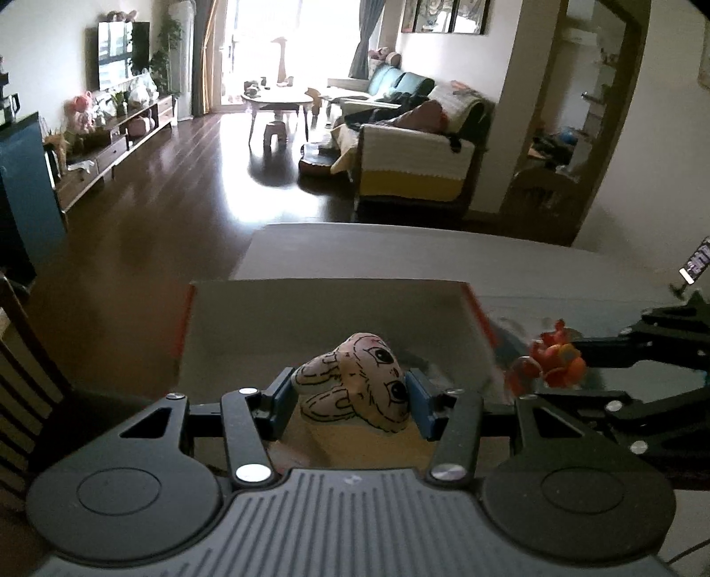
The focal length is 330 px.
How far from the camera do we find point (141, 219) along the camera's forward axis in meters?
1.837

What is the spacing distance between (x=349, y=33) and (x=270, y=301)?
4.640 metres

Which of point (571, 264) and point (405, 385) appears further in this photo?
point (571, 264)

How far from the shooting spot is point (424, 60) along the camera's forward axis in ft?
8.868

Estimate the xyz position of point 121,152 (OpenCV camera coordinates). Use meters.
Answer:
(-1.995, -1.241, 2.161)

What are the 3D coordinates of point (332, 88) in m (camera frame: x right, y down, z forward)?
(-0.261, -2.713, 3.728)

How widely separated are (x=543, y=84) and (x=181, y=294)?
2487mm

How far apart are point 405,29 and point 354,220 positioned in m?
2.942

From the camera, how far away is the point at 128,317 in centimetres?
128.7

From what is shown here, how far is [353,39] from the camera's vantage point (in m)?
3.444

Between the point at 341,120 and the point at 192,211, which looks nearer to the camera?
the point at 192,211

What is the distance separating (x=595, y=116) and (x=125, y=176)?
4.276m

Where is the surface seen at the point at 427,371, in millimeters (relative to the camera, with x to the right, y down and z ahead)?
(71, 71, 305)

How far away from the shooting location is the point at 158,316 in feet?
4.336

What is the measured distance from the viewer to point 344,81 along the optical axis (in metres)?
3.811

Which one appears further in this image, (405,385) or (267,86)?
(267,86)

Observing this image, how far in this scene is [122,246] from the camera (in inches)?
63.84

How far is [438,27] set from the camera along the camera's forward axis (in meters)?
2.255

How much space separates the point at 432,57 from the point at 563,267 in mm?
2963

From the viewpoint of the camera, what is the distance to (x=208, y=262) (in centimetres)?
163.5

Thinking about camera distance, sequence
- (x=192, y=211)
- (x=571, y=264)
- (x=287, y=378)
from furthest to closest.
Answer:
(x=192, y=211) > (x=571, y=264) > (x=287, y=378)

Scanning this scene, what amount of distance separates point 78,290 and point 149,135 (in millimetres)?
2189

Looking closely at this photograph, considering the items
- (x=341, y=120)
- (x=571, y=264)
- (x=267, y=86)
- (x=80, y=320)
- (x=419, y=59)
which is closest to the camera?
(x=571, y=264)
